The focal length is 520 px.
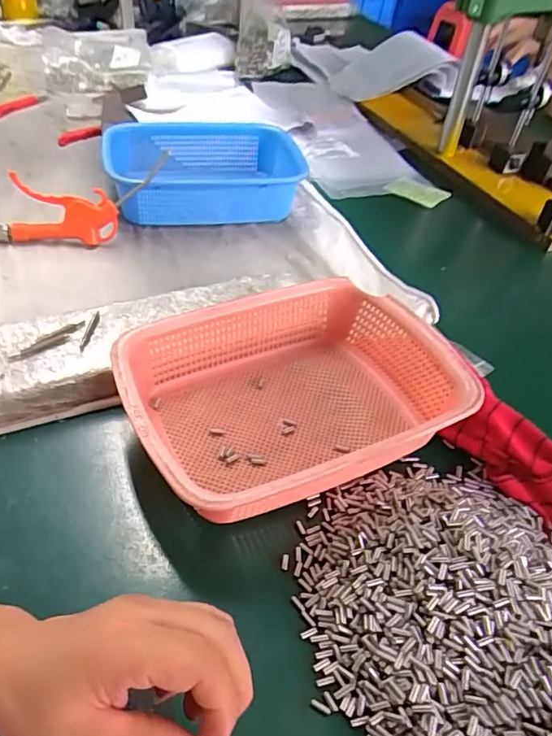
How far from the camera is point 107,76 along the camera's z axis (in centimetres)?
113.7

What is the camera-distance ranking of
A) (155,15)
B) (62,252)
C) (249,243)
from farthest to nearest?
(155,15)
(249,243)
(62,252)

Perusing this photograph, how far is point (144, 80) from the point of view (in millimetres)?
1139

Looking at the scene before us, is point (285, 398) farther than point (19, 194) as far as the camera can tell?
No

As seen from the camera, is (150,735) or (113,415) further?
(113,415)

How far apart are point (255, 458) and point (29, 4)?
5.259 ft

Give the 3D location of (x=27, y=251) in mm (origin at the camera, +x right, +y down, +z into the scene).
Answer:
(-327, -148, 677)

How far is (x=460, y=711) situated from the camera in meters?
0.322

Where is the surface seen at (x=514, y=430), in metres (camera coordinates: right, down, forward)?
(0.215, 0.061, 0.489)

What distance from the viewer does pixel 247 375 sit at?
0.553 metres

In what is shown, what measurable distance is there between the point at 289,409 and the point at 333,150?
693mm

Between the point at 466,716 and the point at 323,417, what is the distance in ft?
0.922

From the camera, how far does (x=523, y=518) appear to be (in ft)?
1.485

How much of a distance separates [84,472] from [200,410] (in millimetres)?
129

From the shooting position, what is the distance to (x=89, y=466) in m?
0.447

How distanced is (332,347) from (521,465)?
0.230 meters

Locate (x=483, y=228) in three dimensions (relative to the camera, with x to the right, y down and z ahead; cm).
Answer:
(32.4, -21.2, 89.9)

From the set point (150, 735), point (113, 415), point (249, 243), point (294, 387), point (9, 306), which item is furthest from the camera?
point (249, 243)

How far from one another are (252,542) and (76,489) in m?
0.160

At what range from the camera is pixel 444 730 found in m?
0.311

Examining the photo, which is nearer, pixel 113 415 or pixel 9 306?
pixel 113 415

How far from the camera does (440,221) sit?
915 mm

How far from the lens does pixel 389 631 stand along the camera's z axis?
0.354 metres
